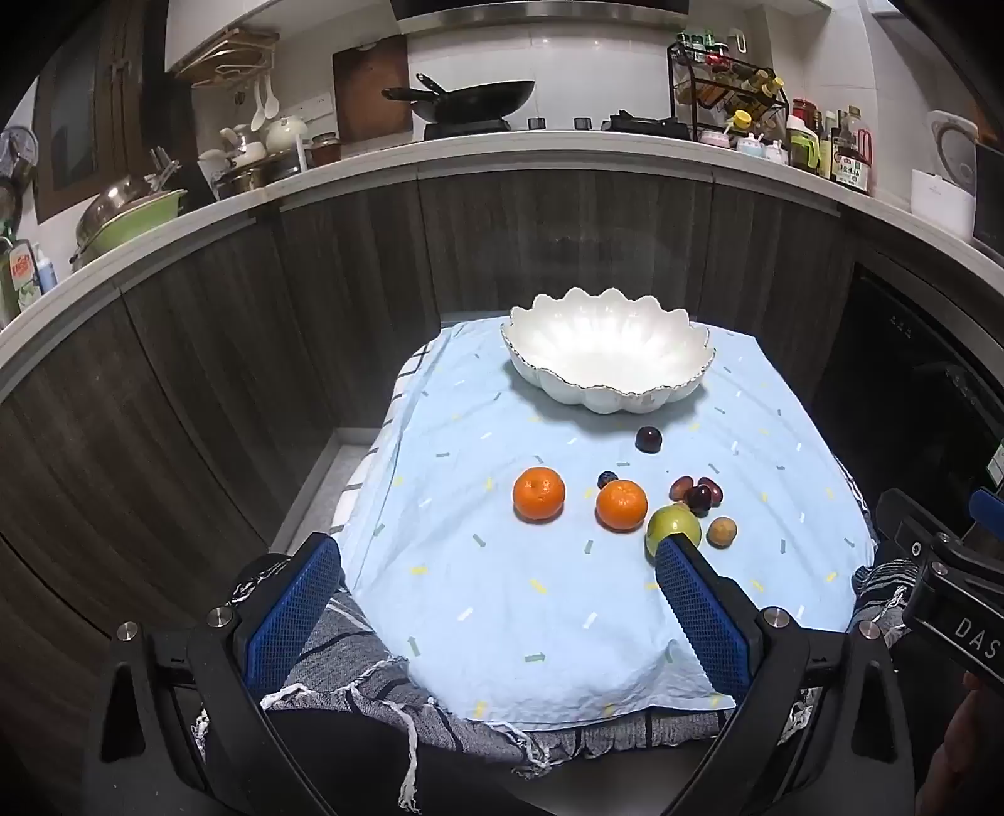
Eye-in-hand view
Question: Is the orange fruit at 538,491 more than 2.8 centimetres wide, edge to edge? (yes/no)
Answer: yes

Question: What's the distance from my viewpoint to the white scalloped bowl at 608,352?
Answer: About 21.9 inches from the camera.

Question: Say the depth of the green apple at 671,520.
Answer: The depth is 10.9 inches.

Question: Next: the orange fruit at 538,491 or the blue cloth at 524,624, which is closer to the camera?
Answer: The blue cloth is in front.

